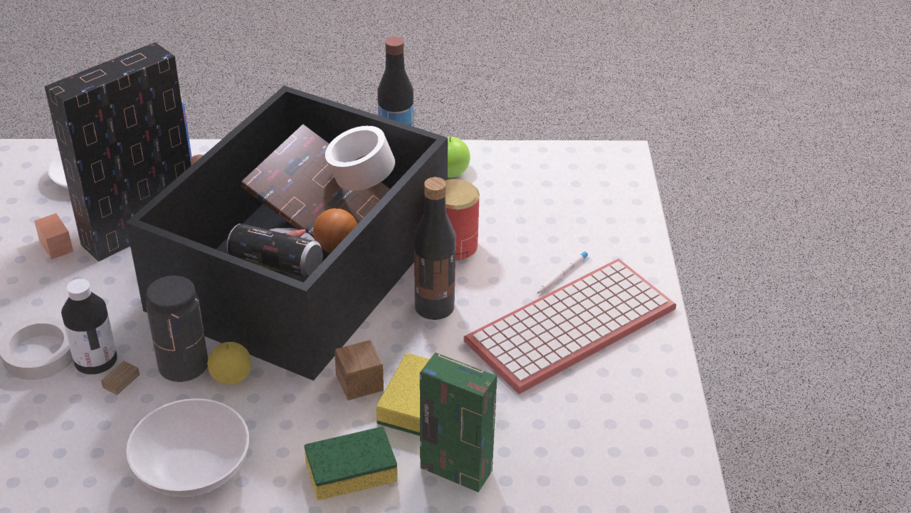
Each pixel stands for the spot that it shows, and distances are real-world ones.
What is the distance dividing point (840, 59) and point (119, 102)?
259.0cm

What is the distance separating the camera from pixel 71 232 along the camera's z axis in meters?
2.031

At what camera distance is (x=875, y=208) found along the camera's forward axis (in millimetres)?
3272

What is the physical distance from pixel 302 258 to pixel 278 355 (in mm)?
149

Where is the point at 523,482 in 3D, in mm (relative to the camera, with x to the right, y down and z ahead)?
(89, 295, 1658)

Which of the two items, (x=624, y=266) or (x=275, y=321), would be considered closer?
(x=275, y=321)

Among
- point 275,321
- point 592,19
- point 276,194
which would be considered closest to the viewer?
point 275,321

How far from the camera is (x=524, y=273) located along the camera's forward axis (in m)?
1.972

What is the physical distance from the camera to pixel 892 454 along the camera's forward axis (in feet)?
8.671

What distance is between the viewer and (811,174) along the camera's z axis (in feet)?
11.081

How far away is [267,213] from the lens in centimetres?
207.1

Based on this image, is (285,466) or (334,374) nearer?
(285,466)

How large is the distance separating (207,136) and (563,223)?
166.4 centimetres

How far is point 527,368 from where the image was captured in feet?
5.882

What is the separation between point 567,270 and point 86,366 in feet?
2.387

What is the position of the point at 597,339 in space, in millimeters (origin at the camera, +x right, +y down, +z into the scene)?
(206, 120, 1841)

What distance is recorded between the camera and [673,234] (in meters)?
3.179

